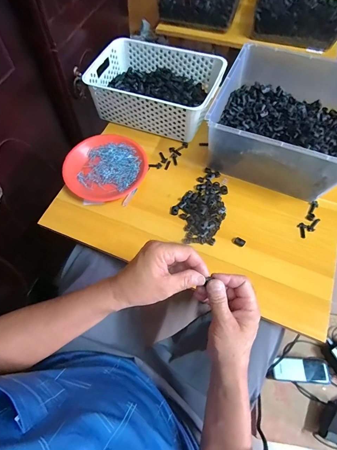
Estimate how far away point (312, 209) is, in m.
0.551
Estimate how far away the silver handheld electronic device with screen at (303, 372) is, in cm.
62.0
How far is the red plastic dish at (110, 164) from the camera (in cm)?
62.0
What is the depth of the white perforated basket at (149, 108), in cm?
67.2
